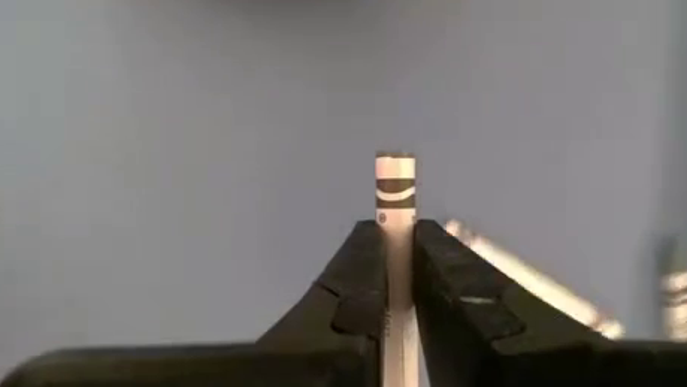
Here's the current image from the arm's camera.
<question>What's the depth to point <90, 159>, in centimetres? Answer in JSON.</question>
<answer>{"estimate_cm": 16.5}</answer>
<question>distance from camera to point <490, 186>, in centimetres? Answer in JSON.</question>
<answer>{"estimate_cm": 17.7}</answer>
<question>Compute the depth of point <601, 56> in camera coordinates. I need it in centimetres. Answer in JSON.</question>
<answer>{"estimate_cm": 17.6}</answer>
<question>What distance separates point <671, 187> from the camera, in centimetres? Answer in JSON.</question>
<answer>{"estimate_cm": 18.3}</answer>
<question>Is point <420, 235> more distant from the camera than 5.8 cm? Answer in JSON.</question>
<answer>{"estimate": true}</answer>
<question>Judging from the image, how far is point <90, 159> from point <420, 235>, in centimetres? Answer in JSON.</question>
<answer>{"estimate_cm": 12.4}</answer>
